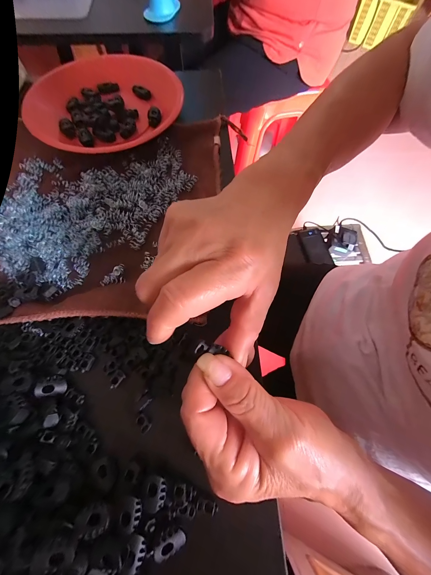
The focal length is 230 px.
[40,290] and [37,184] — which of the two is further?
[37,184]

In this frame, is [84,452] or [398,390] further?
[398,390]

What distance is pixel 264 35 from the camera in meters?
0.65

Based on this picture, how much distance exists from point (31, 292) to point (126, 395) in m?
0.13

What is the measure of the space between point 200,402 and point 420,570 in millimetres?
174

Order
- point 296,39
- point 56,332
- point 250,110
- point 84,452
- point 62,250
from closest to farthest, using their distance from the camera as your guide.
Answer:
point 84,452 → point 56,332 → point 62,250 → point 296,39 → point 250,110

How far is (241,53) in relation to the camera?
0.67m

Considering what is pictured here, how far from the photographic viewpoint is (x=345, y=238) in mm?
718

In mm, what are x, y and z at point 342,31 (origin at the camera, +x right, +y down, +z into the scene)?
(360, -723, 652)

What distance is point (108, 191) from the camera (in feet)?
0.86

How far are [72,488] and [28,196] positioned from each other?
283mm

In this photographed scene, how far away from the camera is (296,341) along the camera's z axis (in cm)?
35.9

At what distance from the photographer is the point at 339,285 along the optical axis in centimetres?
34.5

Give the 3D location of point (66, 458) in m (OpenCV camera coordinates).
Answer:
(-0.109, 0.126, 0.170)

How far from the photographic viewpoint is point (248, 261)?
4.64 inches

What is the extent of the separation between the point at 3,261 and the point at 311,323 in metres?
0.38

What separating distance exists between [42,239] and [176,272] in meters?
0.20

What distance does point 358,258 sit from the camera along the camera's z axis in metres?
0.74

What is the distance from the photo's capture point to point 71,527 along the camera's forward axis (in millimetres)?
144

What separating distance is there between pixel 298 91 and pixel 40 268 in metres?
0.93

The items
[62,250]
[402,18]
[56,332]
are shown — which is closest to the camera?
[56,332]

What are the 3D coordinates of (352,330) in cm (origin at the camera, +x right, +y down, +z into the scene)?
(16.6, 5.2, 27.9)

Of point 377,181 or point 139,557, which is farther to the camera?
point 377,181
